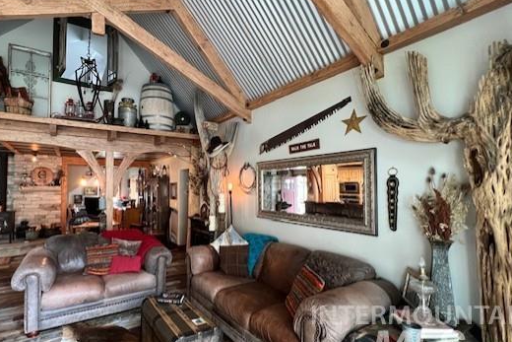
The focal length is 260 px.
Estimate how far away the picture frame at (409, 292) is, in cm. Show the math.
Edge pixels: (411, 267), (409, 306)
Physical size: about 29.8 cm
Size in the image = sqrt((411 - 409)^2 + (306 - 267)^2) = 39 px
Depth = focal length * physical size / size in the image = 260 * 29.8 / 39 = 198.7 cm
